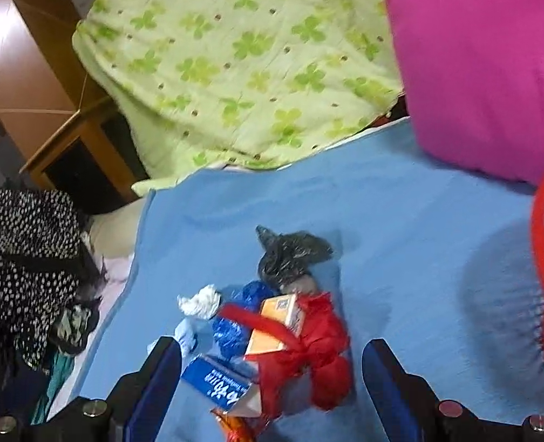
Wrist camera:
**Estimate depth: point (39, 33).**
about 0.806 metres

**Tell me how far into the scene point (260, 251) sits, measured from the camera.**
about 0.560 metres

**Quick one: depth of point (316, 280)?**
about 0.426 metres

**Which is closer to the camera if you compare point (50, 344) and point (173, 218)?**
point (50, 344)

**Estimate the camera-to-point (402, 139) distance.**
about 0.666 metres

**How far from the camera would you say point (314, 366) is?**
about 0.284 metres

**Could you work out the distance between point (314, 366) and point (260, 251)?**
about 0.294 metres

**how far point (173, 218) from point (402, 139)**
about 0.556 metres

